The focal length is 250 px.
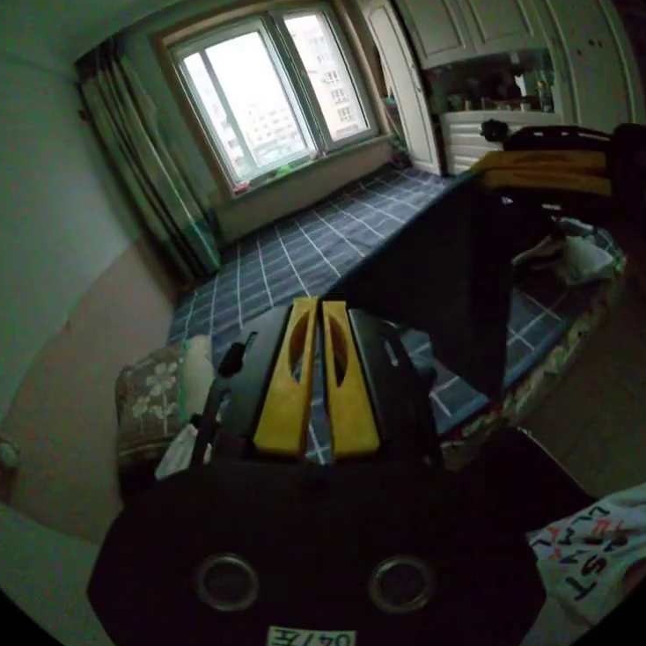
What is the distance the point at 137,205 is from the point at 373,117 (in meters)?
2.325

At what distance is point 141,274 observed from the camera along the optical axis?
142.2 cm

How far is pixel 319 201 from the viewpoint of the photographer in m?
2.118

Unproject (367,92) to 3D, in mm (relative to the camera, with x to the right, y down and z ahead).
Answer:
(448, -2230, 1753)

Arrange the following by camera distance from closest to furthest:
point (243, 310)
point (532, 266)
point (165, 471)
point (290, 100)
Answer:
point (165, 471), point (532, 266), point (243, 310), point (290, 100)

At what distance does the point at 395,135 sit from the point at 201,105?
1835 mm

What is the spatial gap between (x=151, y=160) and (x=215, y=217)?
721 millimetres

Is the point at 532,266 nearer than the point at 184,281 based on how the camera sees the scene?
Yes

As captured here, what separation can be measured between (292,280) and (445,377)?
970 millimetres

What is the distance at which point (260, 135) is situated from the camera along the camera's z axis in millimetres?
1870

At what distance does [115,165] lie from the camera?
1.253 metres

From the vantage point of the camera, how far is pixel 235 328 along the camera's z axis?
1.251 m

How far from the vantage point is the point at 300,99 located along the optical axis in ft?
5.514

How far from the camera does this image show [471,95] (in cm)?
109.4

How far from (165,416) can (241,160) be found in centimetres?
219.5

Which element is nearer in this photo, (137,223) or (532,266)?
(532,266)

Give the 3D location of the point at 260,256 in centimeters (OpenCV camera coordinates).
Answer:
(-46.4, -48.9, 177.6)

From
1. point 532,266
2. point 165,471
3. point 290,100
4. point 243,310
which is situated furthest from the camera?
point 290,100

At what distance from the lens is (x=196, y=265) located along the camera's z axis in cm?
180.9

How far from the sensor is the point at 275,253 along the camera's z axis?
1.717 metres

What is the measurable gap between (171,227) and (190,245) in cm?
21.6

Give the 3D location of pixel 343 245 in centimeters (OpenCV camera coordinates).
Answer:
(12.8, -47.0, 147.7)

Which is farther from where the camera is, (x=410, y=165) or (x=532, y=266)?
(x=410, y=165)
